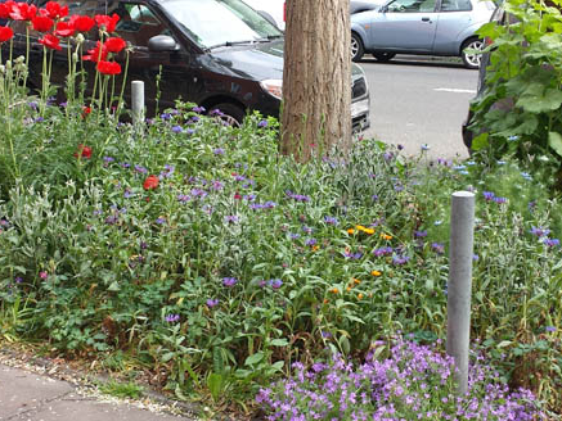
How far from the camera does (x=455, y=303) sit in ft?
13.4

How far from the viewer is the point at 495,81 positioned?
19.9ft

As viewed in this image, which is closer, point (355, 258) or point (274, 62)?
point (355, 258)

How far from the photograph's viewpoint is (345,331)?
4508 millimetres

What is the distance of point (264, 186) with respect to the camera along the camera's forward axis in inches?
228

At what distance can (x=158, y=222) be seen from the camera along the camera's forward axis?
526 cm

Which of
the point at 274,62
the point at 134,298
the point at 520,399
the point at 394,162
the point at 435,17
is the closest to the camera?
the point at 520,399

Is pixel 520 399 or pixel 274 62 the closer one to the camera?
pixel 520 399

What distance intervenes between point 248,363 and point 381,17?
1643 centimetres

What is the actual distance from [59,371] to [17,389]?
0.81ft

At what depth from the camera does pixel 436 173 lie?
597 centimetres

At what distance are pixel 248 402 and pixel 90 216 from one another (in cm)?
151

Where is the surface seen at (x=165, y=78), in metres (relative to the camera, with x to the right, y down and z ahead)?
(-1.10, -1.26, 9.97)

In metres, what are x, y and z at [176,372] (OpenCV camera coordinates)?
(-0.46, 0.72, 4.58)

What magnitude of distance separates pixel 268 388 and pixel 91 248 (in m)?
1.29

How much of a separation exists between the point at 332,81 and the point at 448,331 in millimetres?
2819

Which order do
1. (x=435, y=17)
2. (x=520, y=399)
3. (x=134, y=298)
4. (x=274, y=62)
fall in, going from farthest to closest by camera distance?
1. (x=435, y=17)
2. (x=274, y=62)
3. (x=134, y=298)
4. (x=520, y=399)

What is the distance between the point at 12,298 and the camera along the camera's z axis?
5.18 meters

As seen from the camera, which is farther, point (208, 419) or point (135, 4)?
point (135, 4)

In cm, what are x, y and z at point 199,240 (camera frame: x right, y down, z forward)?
(-39, 15, 502)

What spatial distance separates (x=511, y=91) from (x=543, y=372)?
6.66ft

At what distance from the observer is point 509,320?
454 cm

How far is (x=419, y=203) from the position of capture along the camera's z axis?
5.63 metres
